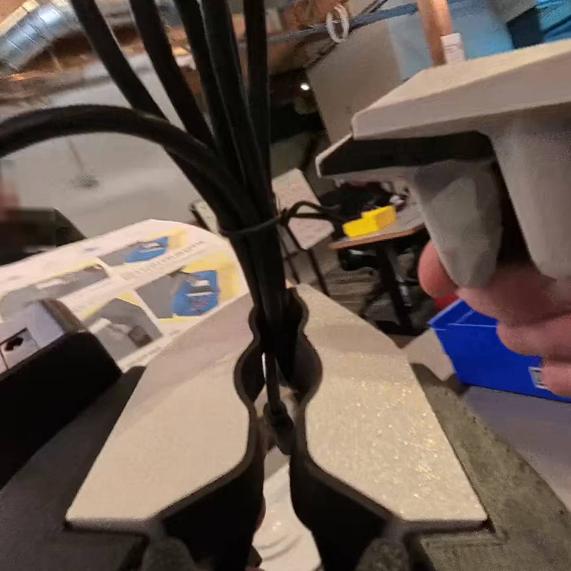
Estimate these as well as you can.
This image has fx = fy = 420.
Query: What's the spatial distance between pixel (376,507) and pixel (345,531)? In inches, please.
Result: 0.3
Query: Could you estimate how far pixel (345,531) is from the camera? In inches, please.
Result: 2.5
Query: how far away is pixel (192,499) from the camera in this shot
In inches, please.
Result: 2.4
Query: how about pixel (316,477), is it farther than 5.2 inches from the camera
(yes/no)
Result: no
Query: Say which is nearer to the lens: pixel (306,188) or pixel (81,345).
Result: pixel (81,345)
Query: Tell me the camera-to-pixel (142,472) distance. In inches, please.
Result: 2.6
